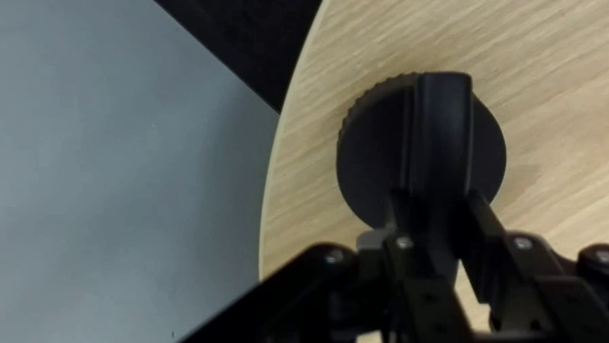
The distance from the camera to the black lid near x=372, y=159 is 0.198 meters.
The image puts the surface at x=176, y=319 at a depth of 0.407 meters.
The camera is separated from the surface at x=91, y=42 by 0.606 meters.
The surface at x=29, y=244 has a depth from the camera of 0.359 meters.
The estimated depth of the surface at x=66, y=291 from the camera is 0.354 meters.
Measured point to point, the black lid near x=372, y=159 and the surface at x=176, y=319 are 0.275 meters apart.
